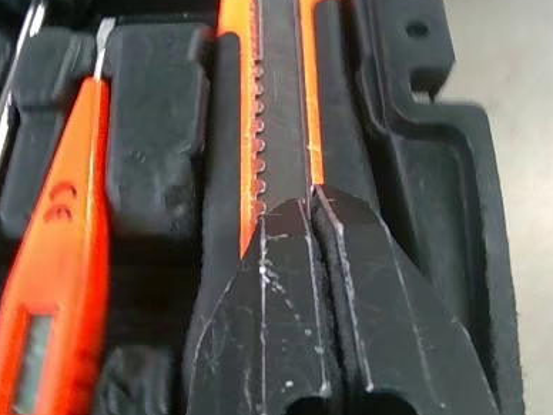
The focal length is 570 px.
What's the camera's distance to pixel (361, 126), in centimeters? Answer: 11.4cm.
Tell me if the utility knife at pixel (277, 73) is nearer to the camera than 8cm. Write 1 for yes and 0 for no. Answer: 0
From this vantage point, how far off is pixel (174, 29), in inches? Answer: 4.9in.
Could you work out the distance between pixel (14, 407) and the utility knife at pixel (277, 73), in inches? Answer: 3.1in.
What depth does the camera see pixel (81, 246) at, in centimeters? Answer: 10.1cm.
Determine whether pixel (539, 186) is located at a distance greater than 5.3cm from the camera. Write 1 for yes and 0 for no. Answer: 1
